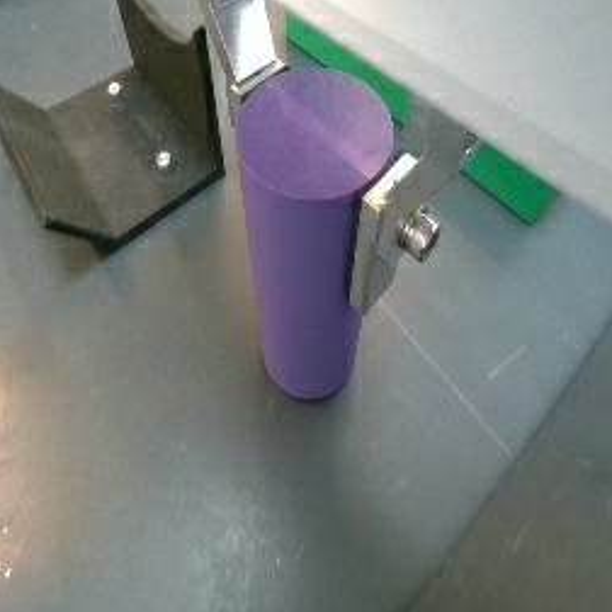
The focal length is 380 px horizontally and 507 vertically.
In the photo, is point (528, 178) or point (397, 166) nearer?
point (397, 166)

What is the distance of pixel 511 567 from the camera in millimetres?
139

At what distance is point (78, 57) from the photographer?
309mm

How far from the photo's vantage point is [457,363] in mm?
200

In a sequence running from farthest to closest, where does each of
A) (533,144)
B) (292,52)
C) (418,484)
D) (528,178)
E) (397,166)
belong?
(292,52) > (528,178) > (418,484) > (397,166) > (533,144)

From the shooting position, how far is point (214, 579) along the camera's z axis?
6.09 inches

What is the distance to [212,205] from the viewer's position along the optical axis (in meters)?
0.242

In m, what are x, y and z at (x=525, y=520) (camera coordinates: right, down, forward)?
(0.086, 0.063, 0.149)

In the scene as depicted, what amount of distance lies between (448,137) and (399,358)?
116 mm

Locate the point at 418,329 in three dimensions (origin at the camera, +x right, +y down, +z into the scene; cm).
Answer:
(6.1, 0.9, 20.8)

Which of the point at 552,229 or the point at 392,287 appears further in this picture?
the point at 552,229

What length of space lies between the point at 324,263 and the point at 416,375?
94mm

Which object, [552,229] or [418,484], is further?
[552,229]

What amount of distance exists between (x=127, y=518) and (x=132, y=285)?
9.7 centimetres

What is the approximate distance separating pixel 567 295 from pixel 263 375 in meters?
0.177

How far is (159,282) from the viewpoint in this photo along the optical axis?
0.216m

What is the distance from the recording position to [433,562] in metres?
0.160

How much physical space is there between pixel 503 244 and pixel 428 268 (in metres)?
0.052

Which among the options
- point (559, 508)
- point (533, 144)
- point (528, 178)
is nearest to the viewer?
point (533, 144)

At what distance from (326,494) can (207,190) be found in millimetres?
161

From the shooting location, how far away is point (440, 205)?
24.8 centimetres

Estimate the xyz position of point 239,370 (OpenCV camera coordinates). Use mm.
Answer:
(-34, 25, 194)

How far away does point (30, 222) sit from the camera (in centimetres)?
23.2
